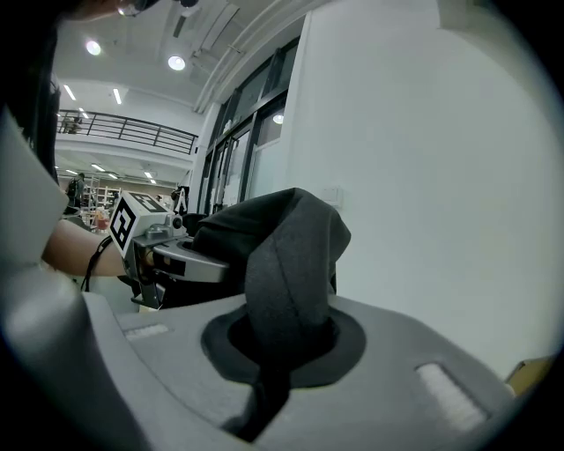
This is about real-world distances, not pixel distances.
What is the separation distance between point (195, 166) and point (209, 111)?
6.543ft

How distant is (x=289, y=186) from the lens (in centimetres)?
72.6

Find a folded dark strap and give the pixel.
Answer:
(286, 273)

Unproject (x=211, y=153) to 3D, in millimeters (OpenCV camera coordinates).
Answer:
(-1891, -1820, 3038)

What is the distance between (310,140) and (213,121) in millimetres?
4383

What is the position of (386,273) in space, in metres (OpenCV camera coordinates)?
(0.366, 0.180, 0.385)

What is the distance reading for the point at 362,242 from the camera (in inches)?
18.08

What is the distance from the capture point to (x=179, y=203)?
9.328 ft

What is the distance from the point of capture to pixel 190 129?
140.62 inches

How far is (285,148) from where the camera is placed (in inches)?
29.20

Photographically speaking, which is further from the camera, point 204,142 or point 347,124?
point 204,142

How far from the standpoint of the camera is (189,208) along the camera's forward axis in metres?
3.238

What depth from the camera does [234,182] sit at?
1984 mm

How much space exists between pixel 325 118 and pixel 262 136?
1.312m

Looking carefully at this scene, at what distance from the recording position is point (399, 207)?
1.227 feet

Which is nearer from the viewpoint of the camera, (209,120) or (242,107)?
(242,107)

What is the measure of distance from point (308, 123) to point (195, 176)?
3749mm
